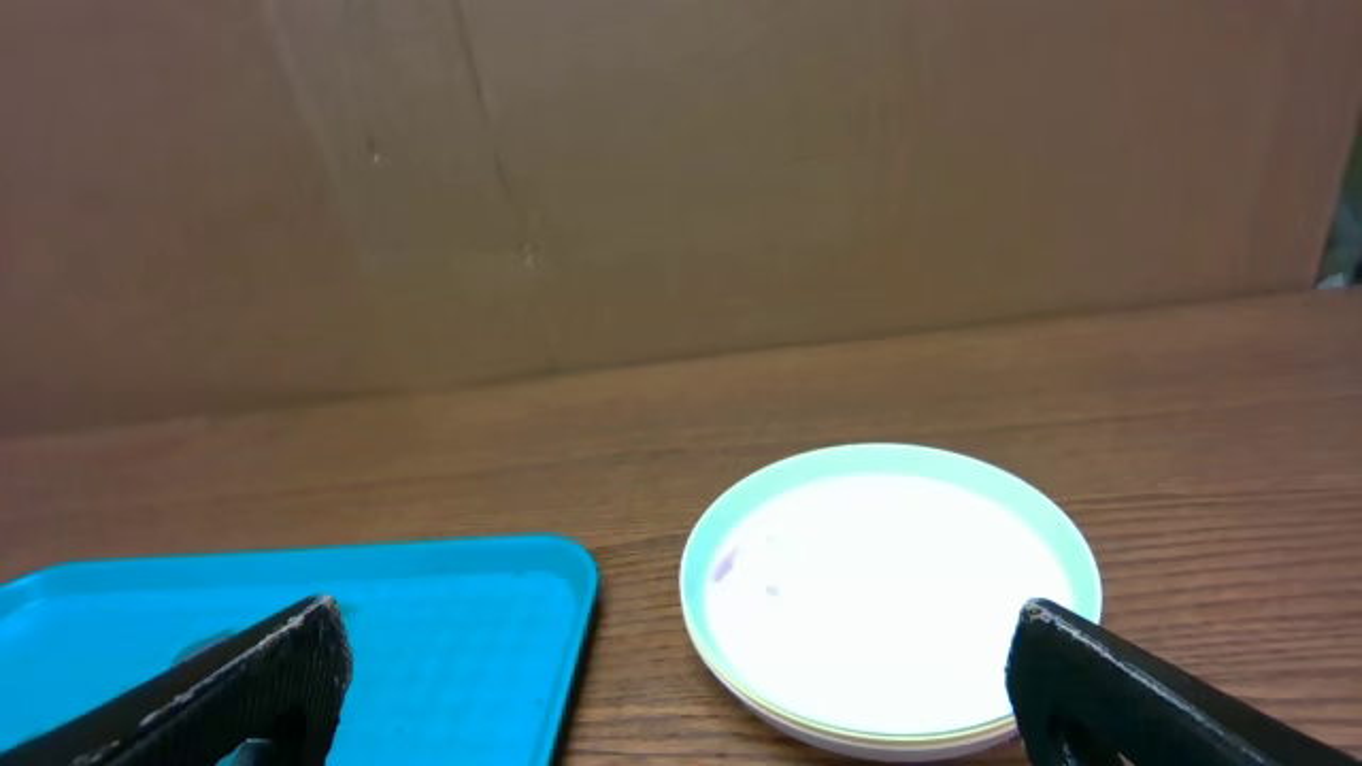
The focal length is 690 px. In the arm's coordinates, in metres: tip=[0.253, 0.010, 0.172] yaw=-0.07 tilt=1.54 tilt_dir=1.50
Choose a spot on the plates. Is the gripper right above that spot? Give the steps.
Plates: pixel (890, 586)
Going straight down, the gripper lands: below the image
Gap right in the image ≈ 0.077 m
Gap up in the image ≈ 0.187 m
Image right, in the arm's axes = (cos(yaw), sin(yaw)) = (cos(-0.07), sin(-0.07)) = (0.998, -0.070)
Image up, in the arm's axes = (-sin(yaw), cos(yaw)) = (0.070, 0.998)
Move = gap right × image right + gap up × image up = 0.077 × (0.998, -0.070) + 0.187 × (0.070, 0.998) = (0.090, 0.181) m
Target = tip + move = (0.253, 0.010) + (0.090, 0.181) = (0.343, 0.191) m
Length of the move = √(0.090² + 0.181²) = 0.202 m
Lined up (within 0.02 m)? 0.202 ≥ 0.02, so no
